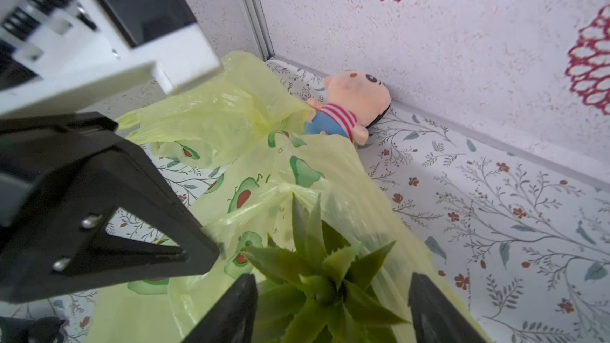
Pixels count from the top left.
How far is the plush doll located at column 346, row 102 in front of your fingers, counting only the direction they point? 333 millimetres.
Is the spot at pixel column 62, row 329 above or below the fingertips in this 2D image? Below.
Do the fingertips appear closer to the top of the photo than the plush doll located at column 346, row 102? No.
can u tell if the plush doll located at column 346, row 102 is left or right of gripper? Right.
